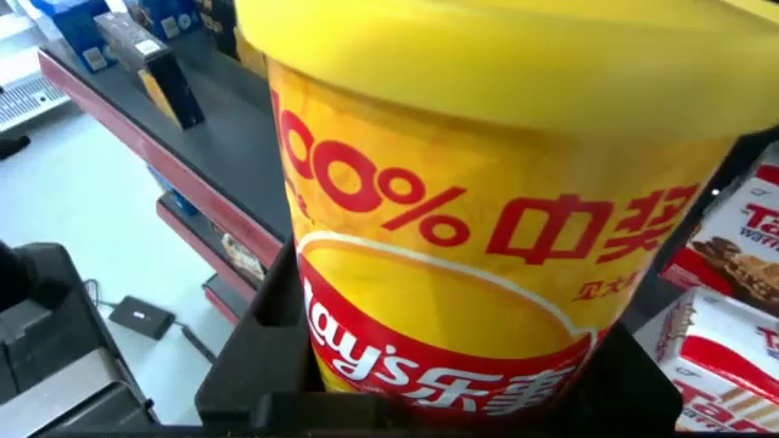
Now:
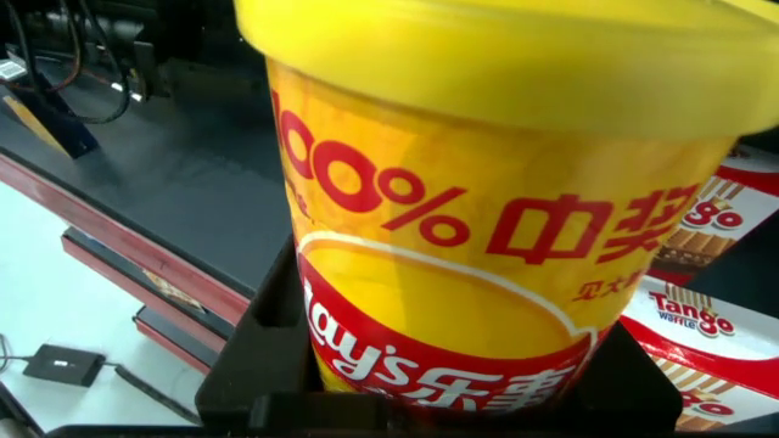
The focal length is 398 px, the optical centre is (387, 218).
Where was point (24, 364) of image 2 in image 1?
[110, 310]
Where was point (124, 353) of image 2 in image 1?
[191, 316]
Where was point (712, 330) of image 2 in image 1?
out of view
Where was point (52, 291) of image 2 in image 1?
[141, 250]
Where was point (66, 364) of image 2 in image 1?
[143, 316]
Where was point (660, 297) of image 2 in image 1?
[769, 331]
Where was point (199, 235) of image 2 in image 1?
[281, 209]
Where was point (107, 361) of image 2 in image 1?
[176, 321]
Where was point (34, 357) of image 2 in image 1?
[119, 305]
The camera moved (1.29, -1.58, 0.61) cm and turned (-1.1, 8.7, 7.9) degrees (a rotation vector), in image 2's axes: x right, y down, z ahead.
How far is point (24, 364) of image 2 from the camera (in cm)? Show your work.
Match in image 1: (110, 310)
Lens distortion: small
Corrected for the turn = (110, 310) rotated by (1.1, -8.7, -7.9) degrees = (29, 359)
Disparity in x = 29 - 24 = 5 px, too small to triangulate
Depth ≈ 135.4 cm
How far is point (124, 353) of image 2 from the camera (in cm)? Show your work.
Match in image 1: (191, 316)
Lens distortion: small
Corrected for the turn = (191, 316) rotated by (1.1, -8.7, -7.9) degrees = (128, 349)
Disparity in x = 128 - 124 = 4 px, too small to triangulate
Depth ≈ 135.6 cm
